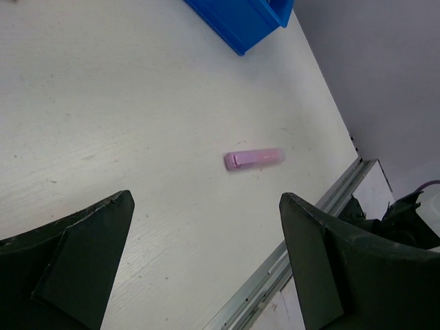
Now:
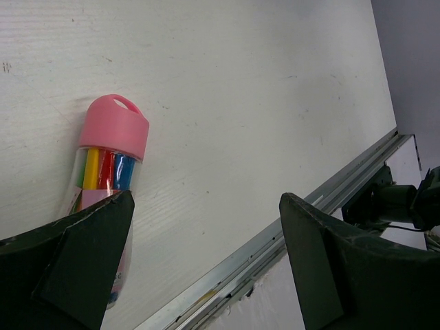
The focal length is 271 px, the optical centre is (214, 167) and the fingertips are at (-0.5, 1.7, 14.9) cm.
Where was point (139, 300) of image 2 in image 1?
out of view
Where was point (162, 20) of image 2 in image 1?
[103, 130]
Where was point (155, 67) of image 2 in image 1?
[100, 175]
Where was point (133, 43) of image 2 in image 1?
[76, 159]
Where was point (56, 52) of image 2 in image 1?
out of view
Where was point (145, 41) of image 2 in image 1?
[88, 154]
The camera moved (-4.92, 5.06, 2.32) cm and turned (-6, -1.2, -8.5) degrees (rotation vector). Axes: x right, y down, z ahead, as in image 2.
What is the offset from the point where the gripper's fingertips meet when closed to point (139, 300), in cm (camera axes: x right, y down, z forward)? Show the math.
In image 1: out of view, so can't triangulate
Depth by eye ≈ 21.0 cm
Right of the camera = (x - centre x) * depth / focal length = (139 - 214) * 21.0 / 271 = -5.8 cm
Down from the camera = (y - centre y) * depth / focal length = (300 - 167) * 21.0 / 271 = 10.3 cm
Offset = (right, down, depth) - fingertips = (-5.8, 10.3, 21.0) - (-0.5, 1.7, 14.9) = (-5.3, 8.6, 6.1) cm
Is that point where the fingertips would close? no
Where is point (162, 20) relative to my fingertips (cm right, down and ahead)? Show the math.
In image 1: (103, 130)
Lens distortion: small
With the camera's turn undone = (103, 130) rotated by (6, 1.2, 8.5) degrees = (116, 85)
Parallax in y = 85 - 20 = 65 px
Pixels from centre = 85 - 167 = -82 px
Depth = (focal length * move down - pixels from centre * move ahead) / parallax = (271 * 5.06 - (-82) * 2.32) / 65 = (1371.26 - (-190.24)) / 65 = 1561.5 / 65 = 24.0 cm
Right of the camera = (x - centre x) * depth / focal length = (162 - 214) * 24.0 / 271 = -4.6 cm
Down from the camera = (y - centre y) * depth / focal length = (20 - 167) * 24.0 / 271 = -13.0 cm
Offset = (right, down, depth) - fingertips = (-4.6, -13.0, 24.0) - (-0.5, 1.7, 14.9) = (-4.1, -14.7, 9.1) cm
Is that point where the fingertips would close? no
